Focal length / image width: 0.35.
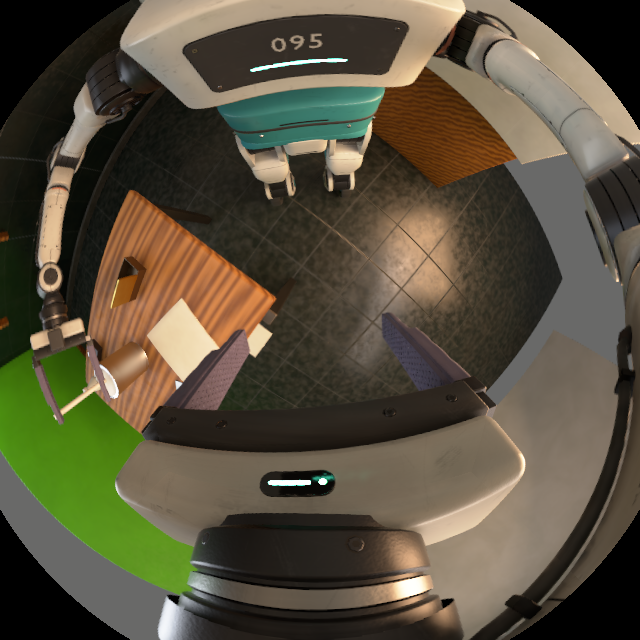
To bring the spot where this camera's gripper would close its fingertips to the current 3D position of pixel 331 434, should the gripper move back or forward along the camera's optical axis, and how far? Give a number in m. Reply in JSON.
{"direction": "back", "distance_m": 0.146}

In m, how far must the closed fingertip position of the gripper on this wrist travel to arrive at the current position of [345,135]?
0.513

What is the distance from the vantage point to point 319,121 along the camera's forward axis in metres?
0.269

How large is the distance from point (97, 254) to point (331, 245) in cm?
208.7

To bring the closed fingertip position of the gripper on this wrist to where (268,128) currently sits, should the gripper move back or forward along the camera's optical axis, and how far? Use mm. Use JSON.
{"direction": "forward", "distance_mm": 64}

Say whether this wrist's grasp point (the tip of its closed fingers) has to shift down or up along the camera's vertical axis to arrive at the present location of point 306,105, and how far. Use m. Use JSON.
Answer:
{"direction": "up", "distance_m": 0.329}

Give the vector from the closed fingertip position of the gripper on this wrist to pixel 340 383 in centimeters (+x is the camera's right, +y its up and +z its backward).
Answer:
(16.0, -46.5, -142.7)

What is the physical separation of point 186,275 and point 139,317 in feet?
0.934

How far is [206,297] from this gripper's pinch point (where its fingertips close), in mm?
546

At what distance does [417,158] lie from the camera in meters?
1.048

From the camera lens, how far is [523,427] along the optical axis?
1373mm

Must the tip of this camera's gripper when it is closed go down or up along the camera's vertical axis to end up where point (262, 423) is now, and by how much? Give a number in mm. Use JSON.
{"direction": "down", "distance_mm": 23}

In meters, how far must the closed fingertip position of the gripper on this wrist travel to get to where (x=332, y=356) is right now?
1.378

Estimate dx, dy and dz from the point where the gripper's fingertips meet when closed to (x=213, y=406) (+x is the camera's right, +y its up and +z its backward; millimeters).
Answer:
(-61, -42, 85)

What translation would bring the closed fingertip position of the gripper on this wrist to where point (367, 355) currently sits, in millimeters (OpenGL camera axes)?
(345, -242, -1357)

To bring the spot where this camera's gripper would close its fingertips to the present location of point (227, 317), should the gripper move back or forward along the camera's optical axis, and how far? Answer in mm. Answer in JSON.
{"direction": "forward", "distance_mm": 438}

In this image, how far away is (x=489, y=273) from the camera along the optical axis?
1379 mm

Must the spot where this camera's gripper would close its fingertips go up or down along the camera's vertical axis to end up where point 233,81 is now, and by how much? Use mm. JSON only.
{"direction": "up", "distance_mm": 273}

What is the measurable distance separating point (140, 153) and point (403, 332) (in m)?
2.180

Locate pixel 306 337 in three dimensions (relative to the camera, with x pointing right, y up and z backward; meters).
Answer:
(-0.091, -0.118, -1.512)
